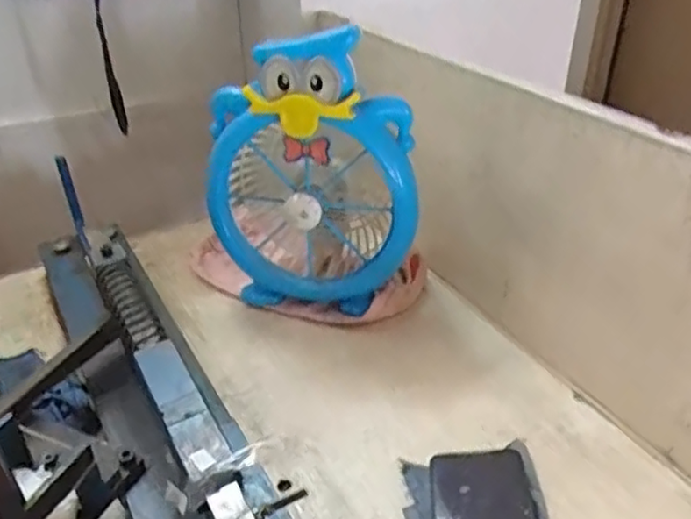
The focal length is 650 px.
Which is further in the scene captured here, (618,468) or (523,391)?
(523,391)

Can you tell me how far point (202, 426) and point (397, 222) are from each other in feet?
1.15

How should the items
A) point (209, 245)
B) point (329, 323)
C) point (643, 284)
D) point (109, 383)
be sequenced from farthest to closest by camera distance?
point (209, 245) → point (329, 323) → point (109, 383) → point (643, 284)

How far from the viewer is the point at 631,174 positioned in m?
0.52

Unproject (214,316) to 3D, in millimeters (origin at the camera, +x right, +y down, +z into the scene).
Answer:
(-157, 68, 779)

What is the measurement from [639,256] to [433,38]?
2.251ft

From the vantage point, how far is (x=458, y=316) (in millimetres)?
736

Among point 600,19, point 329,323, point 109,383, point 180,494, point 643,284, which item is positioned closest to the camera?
point 180,494

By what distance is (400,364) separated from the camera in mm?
696

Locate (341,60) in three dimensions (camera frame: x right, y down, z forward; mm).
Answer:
(-4, -187, 609)

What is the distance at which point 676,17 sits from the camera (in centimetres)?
154.8

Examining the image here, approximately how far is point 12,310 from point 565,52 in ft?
3.30

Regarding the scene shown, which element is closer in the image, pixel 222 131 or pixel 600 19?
pixel 222 131

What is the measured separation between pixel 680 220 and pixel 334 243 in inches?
15.92

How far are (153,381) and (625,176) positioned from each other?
15.45 inches

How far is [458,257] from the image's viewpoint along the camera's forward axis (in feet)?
2.50

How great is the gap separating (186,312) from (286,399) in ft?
0.71

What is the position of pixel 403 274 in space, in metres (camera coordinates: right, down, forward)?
(0.069, 0.018, 0.768)

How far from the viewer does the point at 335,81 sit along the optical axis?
0.61 meters

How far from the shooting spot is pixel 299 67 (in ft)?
1.94

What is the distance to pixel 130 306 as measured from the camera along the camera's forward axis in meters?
0.61

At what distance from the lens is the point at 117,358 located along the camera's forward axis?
0.63 metres

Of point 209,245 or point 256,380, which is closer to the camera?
point 256,380
